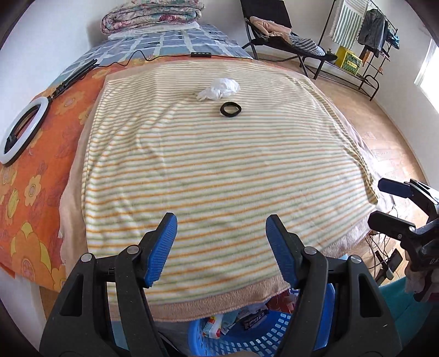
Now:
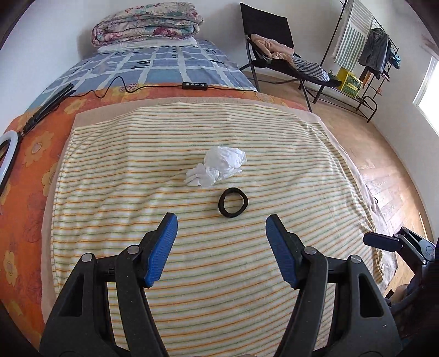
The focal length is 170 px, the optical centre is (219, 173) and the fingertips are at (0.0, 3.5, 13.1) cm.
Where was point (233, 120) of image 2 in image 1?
[231, 71]
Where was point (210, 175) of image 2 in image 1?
[214, 92]
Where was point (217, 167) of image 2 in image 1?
[219, 87]
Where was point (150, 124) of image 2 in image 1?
[170, 74]
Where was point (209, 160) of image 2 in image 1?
[213, 85]
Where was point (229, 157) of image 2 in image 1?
[226, 82]
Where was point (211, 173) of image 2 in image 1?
[215, 91]
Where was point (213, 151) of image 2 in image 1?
[215, 80]
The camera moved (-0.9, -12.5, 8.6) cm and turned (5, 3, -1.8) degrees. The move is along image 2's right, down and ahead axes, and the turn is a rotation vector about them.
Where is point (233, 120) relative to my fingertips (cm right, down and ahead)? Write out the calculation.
In image 1: (231, 71)
Lens distortion: too large to triangulate
Depth by eye ≈ 31.9 cm
Right of the camera ≈ 2.7 cm
Down from the camera ≈ -10.4 cm
Offset = (right, down, depth) − fingertips = (2.7, -10.4, 31.9) − (0.0, 3.5, 13.1) = (2.7, -13.9, 18.8) cm
Would the fingertips close on that exact spot? no
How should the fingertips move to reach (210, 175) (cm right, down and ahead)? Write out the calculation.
In image 1: (214, 92)
Lens distortion: too large to triangulate
Depth by eye ≈ 20.6 cm
Right of the camera = (x − centre x) × depth ÷ focal length = (210 − 219) × 20.6 ÷ 170 = -1.1 cm
Down from the camera = (y − centre y) × depth ÷ focal length = (175 − 173) × 20.6 ÷ 170 = 0.2 cm
Offset = (right, down, depth) − fingertips = (-1.1, 0.2, 20.6) − (0.0, 3.5, 13.1) = (-1.1, -3.3, 7.5) cm
Would the fingertips close on that exact spot? no
